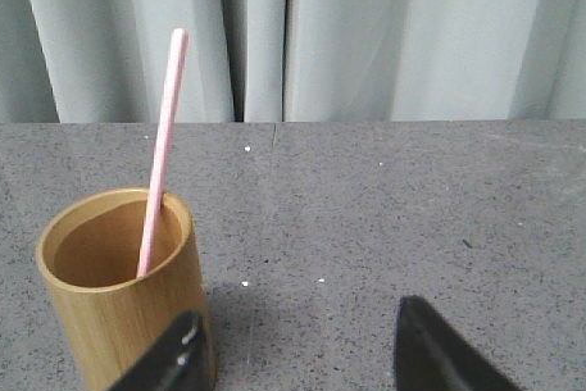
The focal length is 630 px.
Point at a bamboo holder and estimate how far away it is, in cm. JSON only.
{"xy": [113, 312], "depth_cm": 30.8}
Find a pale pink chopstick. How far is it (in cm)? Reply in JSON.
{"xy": [178, 42], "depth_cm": 34.7}
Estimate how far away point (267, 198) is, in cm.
56.5
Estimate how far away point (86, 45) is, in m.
0.642
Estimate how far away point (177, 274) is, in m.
0.321
